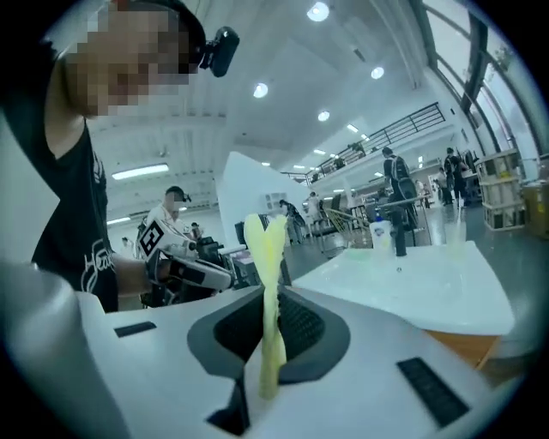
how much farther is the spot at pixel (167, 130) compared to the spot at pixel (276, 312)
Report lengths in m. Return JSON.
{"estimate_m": 1.257}
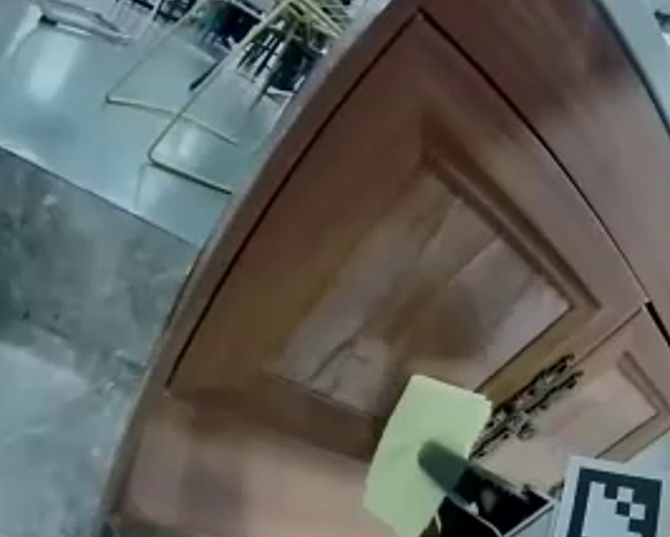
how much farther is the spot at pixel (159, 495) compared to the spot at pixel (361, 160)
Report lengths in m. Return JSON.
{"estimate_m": 0.209}
